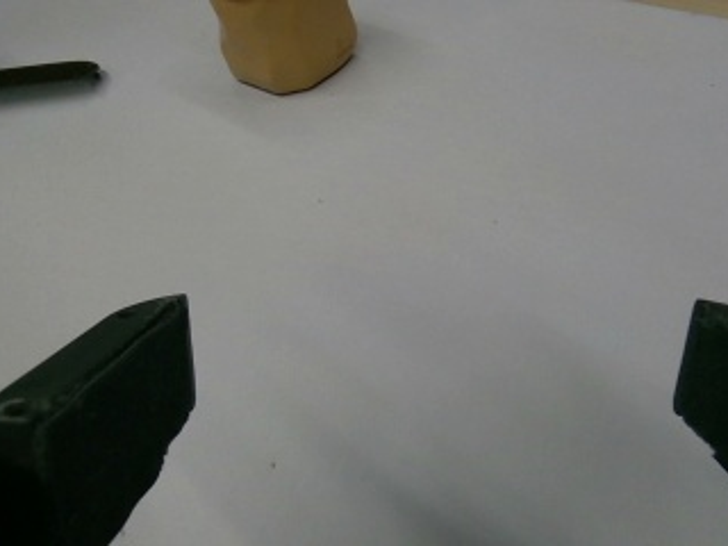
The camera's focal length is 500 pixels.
Find the depth of the spot at (x=715, y=108). No need to be exact. 248mm.
How far from the camera would you say the spot at (x=280, y=487) is? No need to be exact. 154mm.
Which has the larger depth value, the spot at (x=208, y=274) or the spot at (x=528, y=110)? The spot at (x=528, y=110).
Under 220mm from the camera, the spot at (x=235, y=467)? (yes/no) Yes.
Which of the spot at (x=715, y=290) and the spot at (x=214, y=224) is at the front, depth-wise? The spot at (x=715, y=290).
Taking depth into account, what's the distance between the spot at (x=715, y=290) and the spot at (x=280, y=487)? No need to be exact. 168mm.
